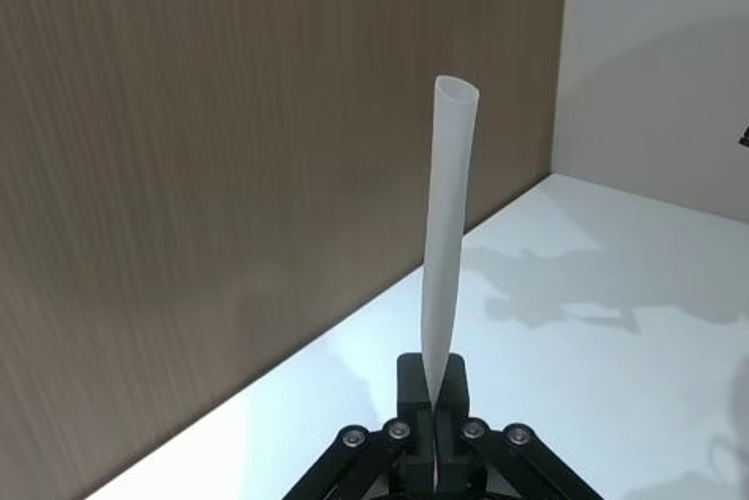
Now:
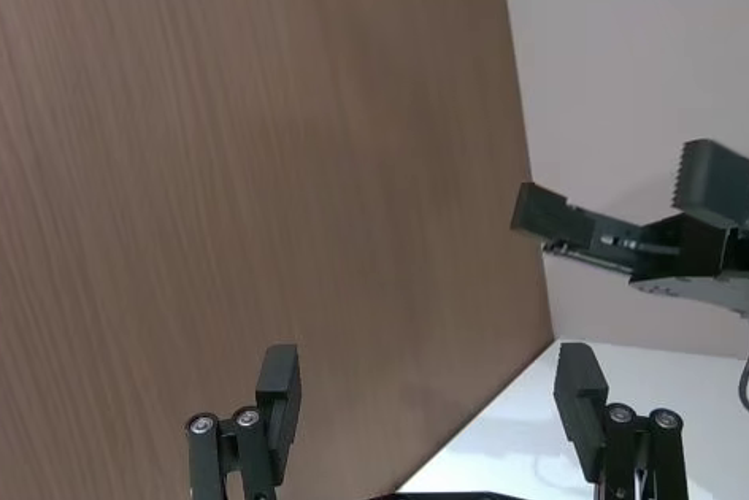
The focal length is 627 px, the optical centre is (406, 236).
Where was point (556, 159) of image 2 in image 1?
out of view
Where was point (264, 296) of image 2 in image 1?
[287, 83]
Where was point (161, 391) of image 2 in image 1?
[179, 165]
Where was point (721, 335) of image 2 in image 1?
[717, 194]
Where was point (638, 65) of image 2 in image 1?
out of view
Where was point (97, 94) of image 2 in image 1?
out of view
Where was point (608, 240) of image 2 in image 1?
moved
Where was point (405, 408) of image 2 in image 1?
[405, 217]
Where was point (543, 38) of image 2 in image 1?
out of view
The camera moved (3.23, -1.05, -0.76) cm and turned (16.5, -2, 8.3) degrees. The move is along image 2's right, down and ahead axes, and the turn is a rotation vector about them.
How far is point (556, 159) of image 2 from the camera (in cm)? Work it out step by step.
Match in image 1: out of view, so can't triangulate
Depth by eye ≈ 78.2 cm
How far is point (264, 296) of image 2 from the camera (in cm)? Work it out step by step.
Match in image 1: (287, 83)
Lens distortion: small
Without the rotation = (287, 83) rotated by (-16.5, 2, -8.3) degrees = (305, 283)
Parallax in x = 305 − 264 = 41 px
Pixels from centre = 305 − 406 = -101 px
Depth = (focal length × move right − pixels from centre × move ahead) ÷ parallax = (627 × 3.23 − (-101) × (-0.76)) ÷ 41 = (2025.21 − 76.76) ÷ 41 = 1948.45 ÷ 41 = 47.5 cm
